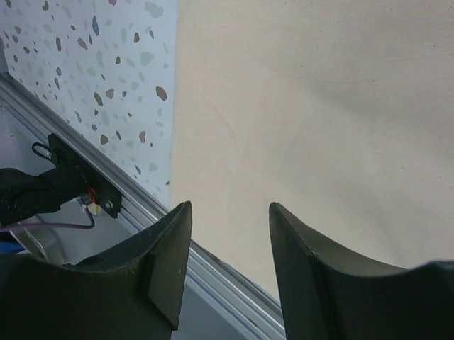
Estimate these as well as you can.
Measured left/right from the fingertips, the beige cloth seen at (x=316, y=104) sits 3 in right.
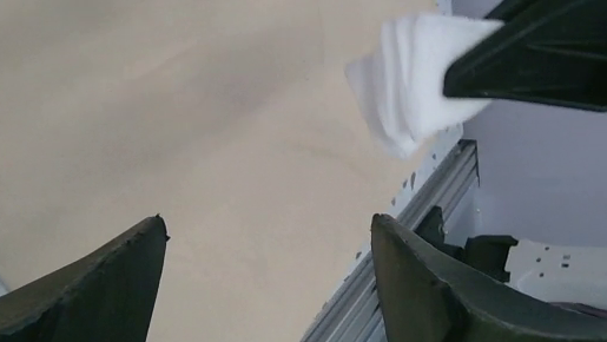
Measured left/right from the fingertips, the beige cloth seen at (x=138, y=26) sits 4 in left.
